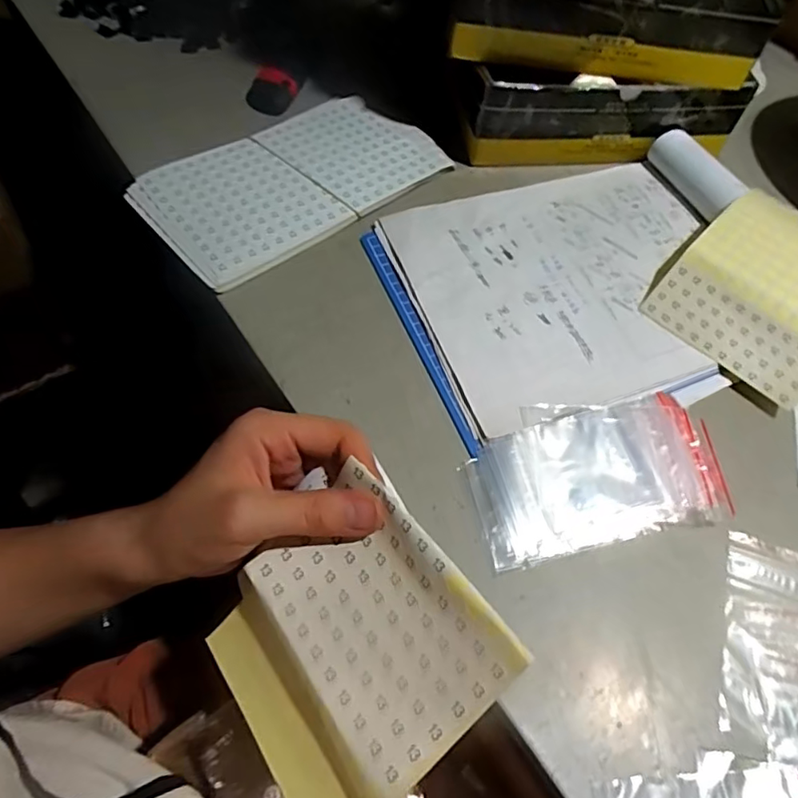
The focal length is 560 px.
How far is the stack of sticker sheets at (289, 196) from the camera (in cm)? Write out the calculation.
Edges: (175, 252), (420, 130)
Actual size: about 22.4 cm
Size in the image = sqrt((420 - 175)^2 + (252 - 130)^2) = 274 px
Distance = focal length * actual size / size in the image = 560 * 22.4 / 274 = 45.8 cm
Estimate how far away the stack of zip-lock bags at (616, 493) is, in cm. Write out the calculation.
Edges: (475, 505), (713, 452)
Actual size: about 15.1 cm
Size in the image = sqrt((713 - 475)^2 + (505 - 452)^2) = 244 px
Distance = focal length * actual size / size in the image = 560 * 15.1 / 244 = 34.7 cm
